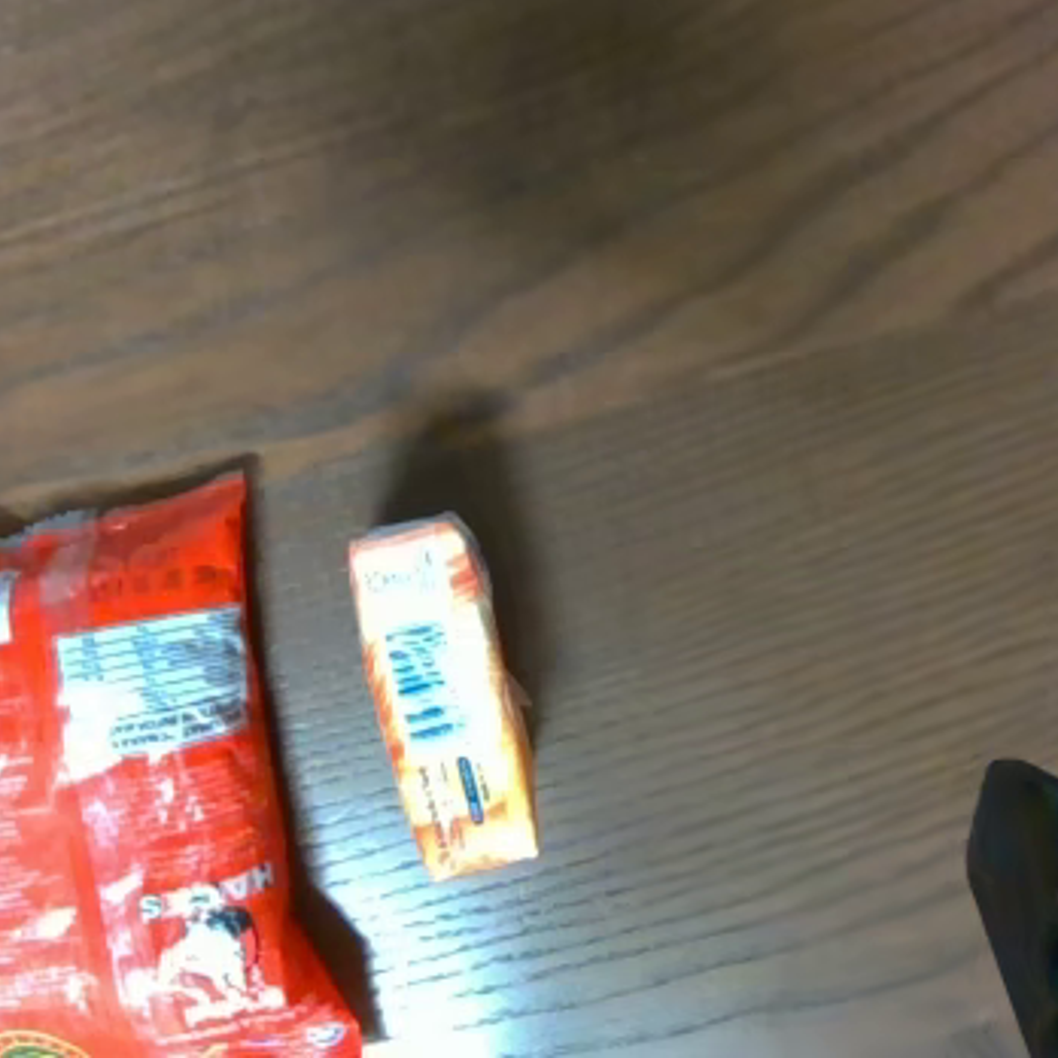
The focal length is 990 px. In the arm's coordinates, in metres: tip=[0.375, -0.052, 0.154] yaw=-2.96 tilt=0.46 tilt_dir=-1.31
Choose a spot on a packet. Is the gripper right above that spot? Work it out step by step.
Packet: pixel (436, 673)
Going straight down, the gripper lands at: (471, 689)
Error right in the picture ≈ -0.008 m
Error up in the picture ≈ 0.003 m
Picture right, in the arm's axes = (cos(yaw), sin(yaw)) = (cos(-2.96), sin(-2.96)) = (-0.984, -0.181)
Picture up, in the arm's axes = (-sin(yaw), cos(yaw)) = (0.181, -0.984)
Move = error right · picture right + error up · picture up = -0.008 · (-0.984, -0.181) + 0.003 · (0.181, -0.984) = (0.008, -0.002) m
Goal = tip + move = (0.375, -0.052) + (0.008, -0.002) = (0.383, -0.054) m
Distance to move = √(0.008² + (-0.002)²) = 0.008 m
Lined up (within 0.02 m)? 0.008 < 0.02, so yes
